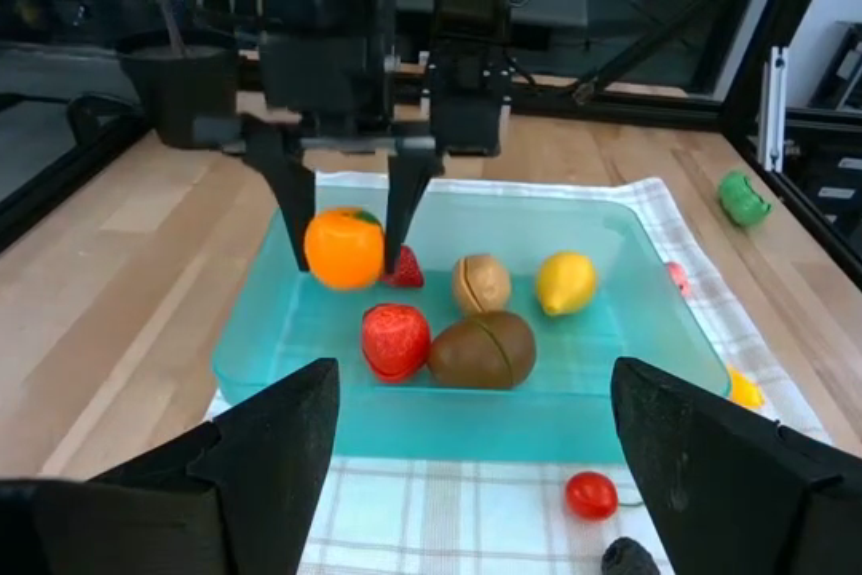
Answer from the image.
- how wide would u say the yellow lemon is
Use cm. Leave out the unit.
= 4.1
- Tell me the distance from the camera to the yellow lemon. Use cm. Leave out the unit.
= 35.9
